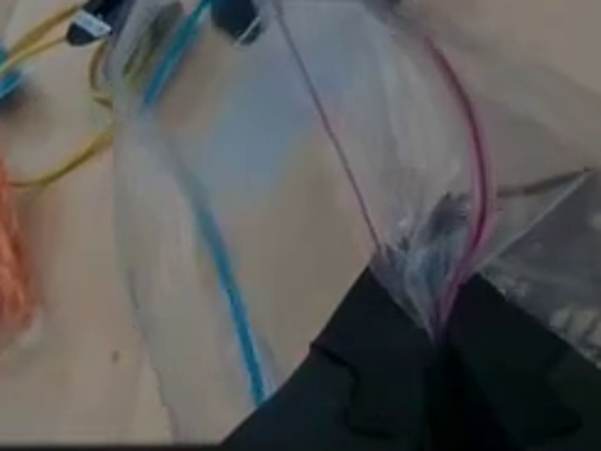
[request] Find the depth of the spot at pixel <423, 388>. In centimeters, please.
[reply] 7.1 centimeters
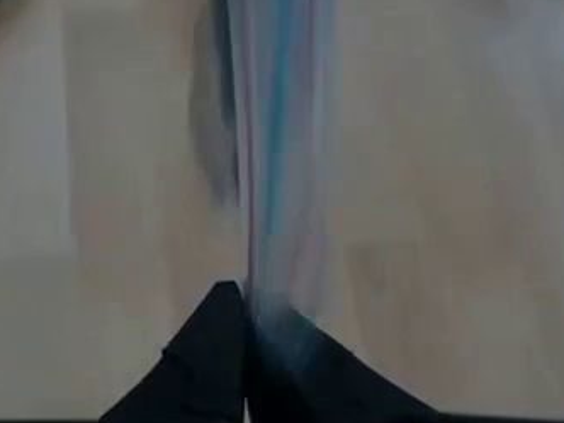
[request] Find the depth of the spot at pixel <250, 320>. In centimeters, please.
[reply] 8.7 centimeters
